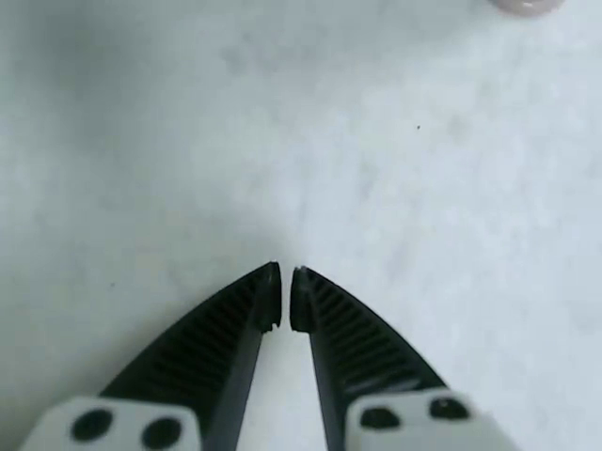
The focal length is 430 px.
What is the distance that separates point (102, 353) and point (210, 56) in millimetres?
105

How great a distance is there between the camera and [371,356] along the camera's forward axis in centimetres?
9.5

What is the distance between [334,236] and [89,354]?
87mm

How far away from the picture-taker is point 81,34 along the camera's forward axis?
5.77 inches

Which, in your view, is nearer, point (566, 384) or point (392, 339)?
point (392, 339)

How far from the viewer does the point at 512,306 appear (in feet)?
0.470

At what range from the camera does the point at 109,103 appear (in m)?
0.145

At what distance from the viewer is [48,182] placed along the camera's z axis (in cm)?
14.1

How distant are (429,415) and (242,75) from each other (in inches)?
4.67

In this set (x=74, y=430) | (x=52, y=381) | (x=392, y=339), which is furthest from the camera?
(x=52, y=381)

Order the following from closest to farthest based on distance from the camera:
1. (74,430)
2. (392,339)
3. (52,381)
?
(74,430) → (392,339) → (52,381)

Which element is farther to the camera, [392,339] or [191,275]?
[191,275]

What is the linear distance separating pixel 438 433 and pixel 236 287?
6.6cm

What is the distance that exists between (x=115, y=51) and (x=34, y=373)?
109 mm

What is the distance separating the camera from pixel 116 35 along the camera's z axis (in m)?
0.147

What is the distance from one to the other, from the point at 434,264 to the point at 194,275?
80 millimetres

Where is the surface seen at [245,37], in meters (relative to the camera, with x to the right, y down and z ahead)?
(-0.017, -0.063, 0.149)

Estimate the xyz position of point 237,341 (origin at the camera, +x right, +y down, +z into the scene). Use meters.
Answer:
(-0.014, 0.029, 0.100)

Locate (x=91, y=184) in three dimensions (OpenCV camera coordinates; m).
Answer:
(-0.067, -0.012, 0.141)

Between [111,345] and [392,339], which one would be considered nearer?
[392,339]

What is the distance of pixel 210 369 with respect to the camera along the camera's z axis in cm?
9.1

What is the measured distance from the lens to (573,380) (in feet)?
0.466

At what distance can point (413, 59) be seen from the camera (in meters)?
0.150
